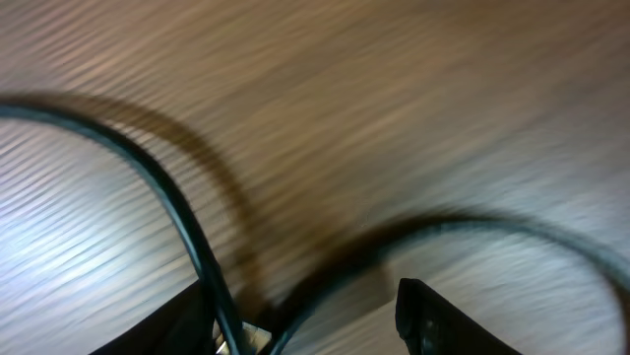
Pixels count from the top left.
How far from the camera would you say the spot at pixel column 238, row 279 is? Around 98mm
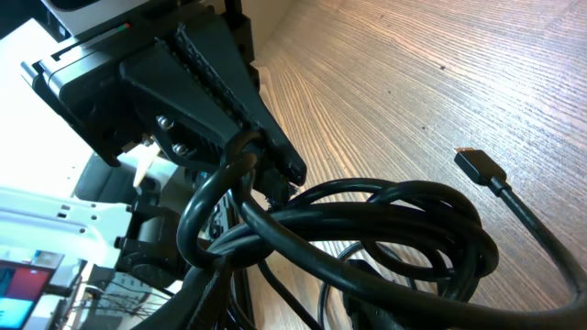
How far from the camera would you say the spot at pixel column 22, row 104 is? Around 2153mm
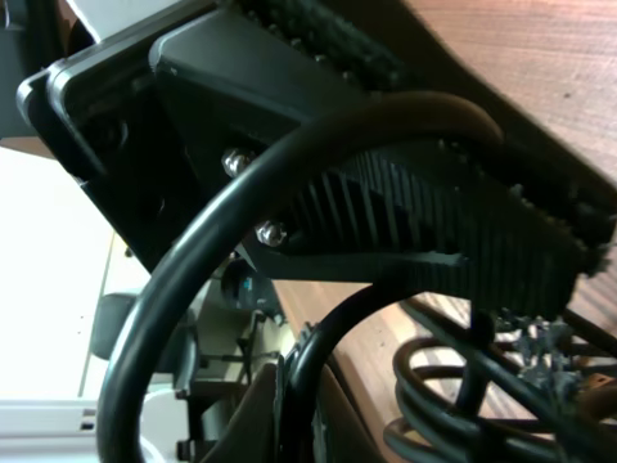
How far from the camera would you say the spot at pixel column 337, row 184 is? Around 82mm
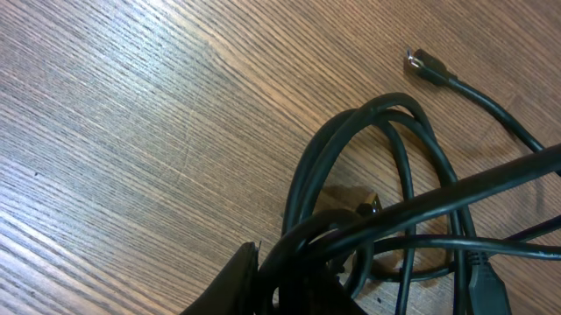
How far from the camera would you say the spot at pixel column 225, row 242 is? Around 158mm
